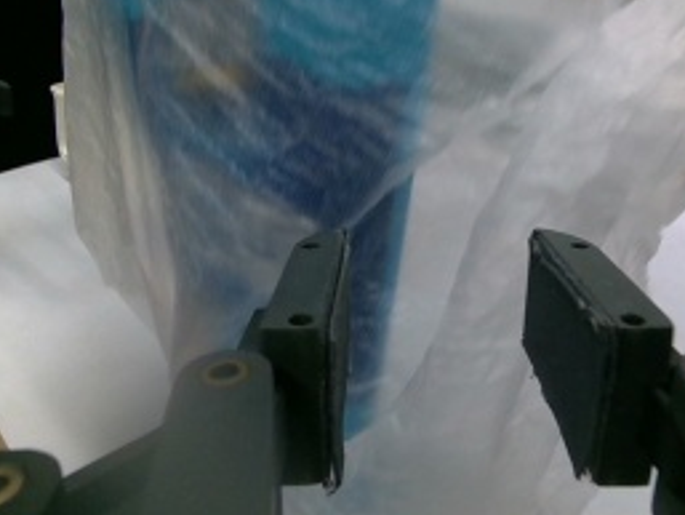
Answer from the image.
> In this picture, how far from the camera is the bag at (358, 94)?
16.5 centimeters
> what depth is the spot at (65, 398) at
35.0 centimeters
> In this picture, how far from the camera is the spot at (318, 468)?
7.9 centimeters
